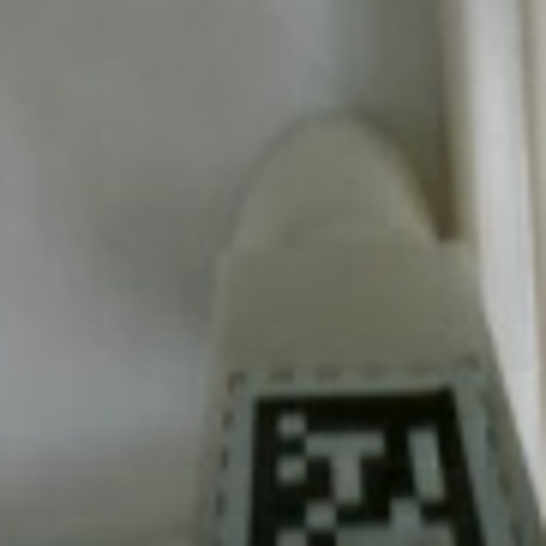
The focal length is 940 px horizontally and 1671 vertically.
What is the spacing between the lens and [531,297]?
0.12m

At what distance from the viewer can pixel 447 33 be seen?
0.417ft

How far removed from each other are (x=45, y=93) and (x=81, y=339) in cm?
2.2

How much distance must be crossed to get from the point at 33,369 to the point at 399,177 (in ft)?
0.19

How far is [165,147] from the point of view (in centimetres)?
14.1

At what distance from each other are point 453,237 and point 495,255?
0.03m

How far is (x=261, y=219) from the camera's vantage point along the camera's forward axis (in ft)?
0.43

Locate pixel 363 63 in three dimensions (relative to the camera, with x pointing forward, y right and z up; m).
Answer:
(0.138, 0.013, 0.017)

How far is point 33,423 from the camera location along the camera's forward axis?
0.15 meters

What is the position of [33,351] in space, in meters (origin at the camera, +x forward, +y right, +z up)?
(0.148, -0.037, -0.007)

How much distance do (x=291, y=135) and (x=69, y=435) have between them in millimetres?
45

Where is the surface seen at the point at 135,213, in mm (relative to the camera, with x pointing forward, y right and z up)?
(143, -21, 5)

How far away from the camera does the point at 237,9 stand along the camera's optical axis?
0.446ft

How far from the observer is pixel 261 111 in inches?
5.49

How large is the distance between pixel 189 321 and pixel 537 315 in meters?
0.05

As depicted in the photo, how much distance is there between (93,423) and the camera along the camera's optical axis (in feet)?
0.49

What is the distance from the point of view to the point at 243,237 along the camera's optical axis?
136 mm

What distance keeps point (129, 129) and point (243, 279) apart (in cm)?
4.6
